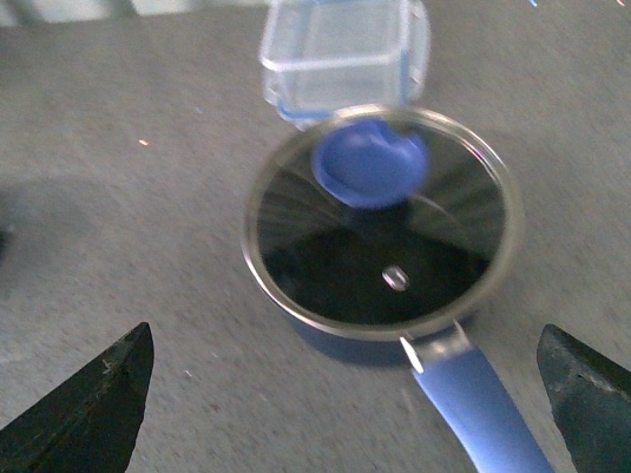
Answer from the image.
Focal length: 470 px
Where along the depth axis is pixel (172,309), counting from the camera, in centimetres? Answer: 38.7 centimeters
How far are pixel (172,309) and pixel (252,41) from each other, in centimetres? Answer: 34.7 centimeters
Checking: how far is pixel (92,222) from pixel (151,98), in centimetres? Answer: 17.3 centimeters
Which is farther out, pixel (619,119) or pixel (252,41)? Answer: pixel (252,41)
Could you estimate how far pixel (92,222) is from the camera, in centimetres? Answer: 45.2 centimeters
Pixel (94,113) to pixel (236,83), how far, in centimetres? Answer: 17.4 centimeters
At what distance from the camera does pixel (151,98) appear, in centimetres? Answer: 53.7 centimeters
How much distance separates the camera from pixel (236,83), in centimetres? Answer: 52.6 centimeters
